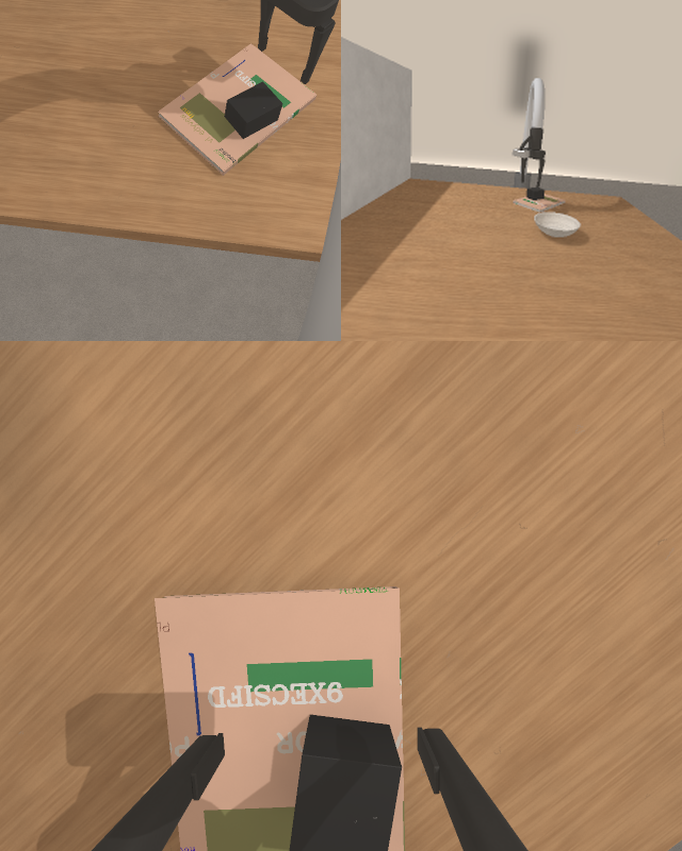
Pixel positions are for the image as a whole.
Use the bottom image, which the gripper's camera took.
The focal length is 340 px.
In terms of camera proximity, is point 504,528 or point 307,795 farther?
point 504,528

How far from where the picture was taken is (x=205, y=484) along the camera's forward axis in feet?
0.584

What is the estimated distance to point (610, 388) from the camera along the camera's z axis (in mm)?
173

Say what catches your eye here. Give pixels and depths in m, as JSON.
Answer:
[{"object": "book", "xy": [272, 696], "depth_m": 0.179}, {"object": "block", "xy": [345, 787], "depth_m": 0.145}]

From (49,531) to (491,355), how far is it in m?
0.248

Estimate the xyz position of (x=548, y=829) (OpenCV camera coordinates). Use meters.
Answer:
(0.123, 0.138, 0.200)

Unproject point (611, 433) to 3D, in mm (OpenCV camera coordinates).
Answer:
(140, -85, 175)

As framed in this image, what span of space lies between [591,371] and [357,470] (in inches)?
5.06

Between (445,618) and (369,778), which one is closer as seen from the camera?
(369,778)

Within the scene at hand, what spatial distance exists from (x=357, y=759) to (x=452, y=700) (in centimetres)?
7.4

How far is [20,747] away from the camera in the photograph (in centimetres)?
19.4

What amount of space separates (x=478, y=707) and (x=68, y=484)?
0.831ft

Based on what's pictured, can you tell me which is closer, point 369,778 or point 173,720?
point 369,778

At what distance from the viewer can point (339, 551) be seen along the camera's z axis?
182mm

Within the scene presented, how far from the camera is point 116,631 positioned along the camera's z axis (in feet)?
0.612

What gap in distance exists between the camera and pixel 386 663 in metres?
0.177

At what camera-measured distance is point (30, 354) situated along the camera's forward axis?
17.1cm

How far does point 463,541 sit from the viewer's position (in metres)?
0.181
